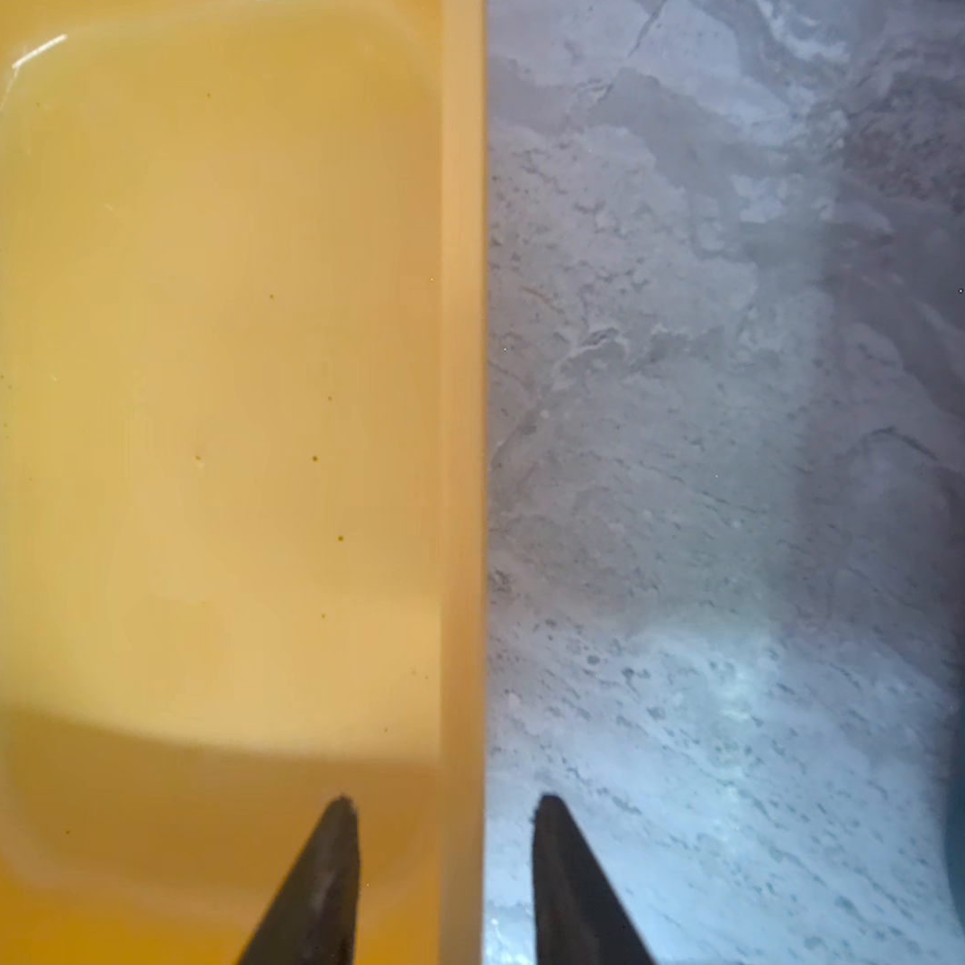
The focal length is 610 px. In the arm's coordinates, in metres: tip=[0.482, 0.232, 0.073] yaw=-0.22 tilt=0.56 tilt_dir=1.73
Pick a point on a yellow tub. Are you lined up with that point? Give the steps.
Yellow tub: at (49, 234)
Spot straight below the gripper: (483, 719)
Gap right in the image ≈ -0.117 m
Gap up in the image ≈ 0.118 m
Image right, in the arm's axes = (cos(yaw), sin(yaw)) = (cos(-0.22), sin(-0.22)) = (0.976, -0.218)
Image up, in the arm's axes = (-sin(yaw), cos(yaw)) = (0.218, 0.976)
Move = gap right · image right + gap up · image up = -0.117 · (0.976, -0.218) + 0.118 · (0.218, 0.976) = (-0.088, 0.141) m
Target = tip + move = (0.482, 0.232) + (-0.088, 0.141) = (0.394, 0.373) m
Length of the move = √((-0.088)² + 0.141²) = 0.166 m
Lined up (within 0.02 m)? 0.166 ≥ 0.02, so no
